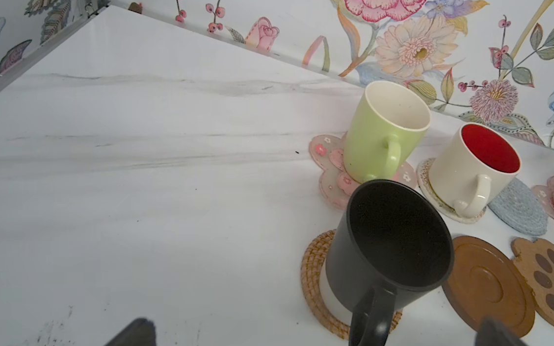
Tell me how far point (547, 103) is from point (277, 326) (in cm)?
64.2

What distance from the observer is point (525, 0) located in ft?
1.537

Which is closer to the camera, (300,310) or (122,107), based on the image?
(300,310)

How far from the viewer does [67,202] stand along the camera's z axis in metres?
0.326

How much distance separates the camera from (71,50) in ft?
1.486

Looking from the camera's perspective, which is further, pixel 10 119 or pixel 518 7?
pixel 518 7

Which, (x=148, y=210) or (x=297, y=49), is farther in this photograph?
(x=297, y=49)

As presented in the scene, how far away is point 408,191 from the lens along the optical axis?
27.3cm

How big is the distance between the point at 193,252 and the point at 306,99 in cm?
28.2

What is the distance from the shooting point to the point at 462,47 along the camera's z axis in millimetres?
534

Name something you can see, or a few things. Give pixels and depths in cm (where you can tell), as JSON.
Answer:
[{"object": "black mug", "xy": [389, 241]}, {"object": "rattan coaster", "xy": [316, 272], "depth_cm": 32.5}]

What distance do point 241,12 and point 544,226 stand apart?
0.564 metres

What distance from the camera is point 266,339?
0.934 feet

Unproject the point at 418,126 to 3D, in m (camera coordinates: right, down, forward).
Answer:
(0.165, -0.051, 0.365)

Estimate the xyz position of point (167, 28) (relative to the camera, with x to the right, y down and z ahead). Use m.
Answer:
(-0.171, -0.215, 0.536)

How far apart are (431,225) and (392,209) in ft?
0.111

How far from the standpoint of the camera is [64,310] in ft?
0.896

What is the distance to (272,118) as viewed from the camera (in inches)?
18.06
